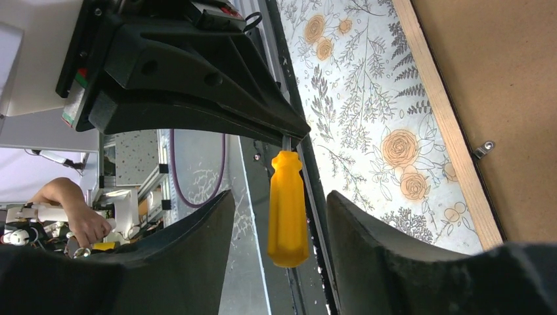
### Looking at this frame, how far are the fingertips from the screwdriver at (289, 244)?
3.6 cm

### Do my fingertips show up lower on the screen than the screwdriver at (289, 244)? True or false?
false

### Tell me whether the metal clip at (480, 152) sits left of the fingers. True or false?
false

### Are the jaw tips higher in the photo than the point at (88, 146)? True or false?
false

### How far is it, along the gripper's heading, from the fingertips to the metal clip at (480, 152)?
7.0 cm

